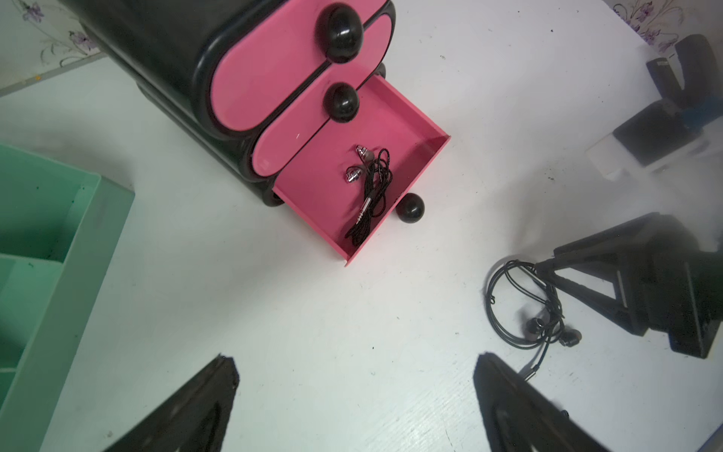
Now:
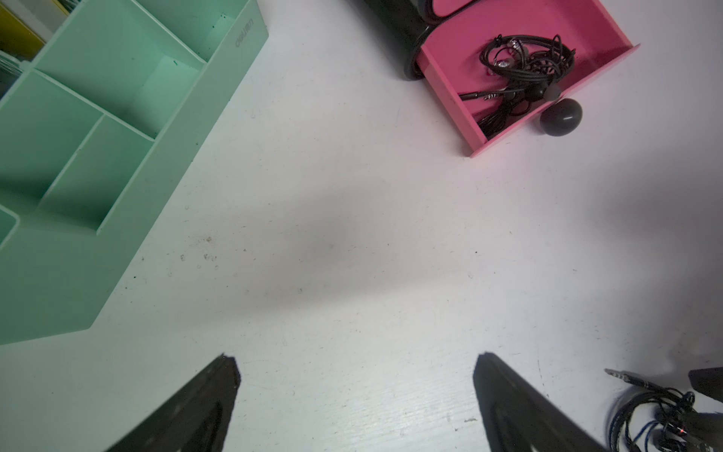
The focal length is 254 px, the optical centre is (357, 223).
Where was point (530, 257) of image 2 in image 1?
[419, 335]
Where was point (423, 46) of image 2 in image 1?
[273, 188]
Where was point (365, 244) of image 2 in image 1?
[272, 378]
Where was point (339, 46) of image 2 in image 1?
[208, 186]
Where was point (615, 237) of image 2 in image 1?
[481, 291]
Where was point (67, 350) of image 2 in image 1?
out of view
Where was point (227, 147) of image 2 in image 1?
[112, 326]
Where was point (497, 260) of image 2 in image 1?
[392, 349]
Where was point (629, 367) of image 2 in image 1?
hidden
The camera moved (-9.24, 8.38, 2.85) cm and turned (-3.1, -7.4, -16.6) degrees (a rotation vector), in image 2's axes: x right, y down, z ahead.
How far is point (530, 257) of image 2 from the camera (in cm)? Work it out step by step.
Match in image 1: (419, 335)
Lens distortion: small
Corrected for the turn = (419, 335) rotated by (3.1, 7.4, 16.6) degrees = (419, 340)
Disparity in x = 419 - 530 = -111 px
Pixels from centre = 419 - 357 = 62 px
Depth = (focal length * move right - pixels from centre * move ahead) / disparity = (254 * (-9.24) - 62 * 2.85) / (-111) = (-2346.96 - 176.7) / (-111) = -2523.66 / (-111) = 22.7 cm
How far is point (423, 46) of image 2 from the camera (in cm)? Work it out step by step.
Match in image 1: (273, 188)
Lens distortion: small, but non-square pixels can throw off triangulation
Depth by eye ≈ 22.1 cm
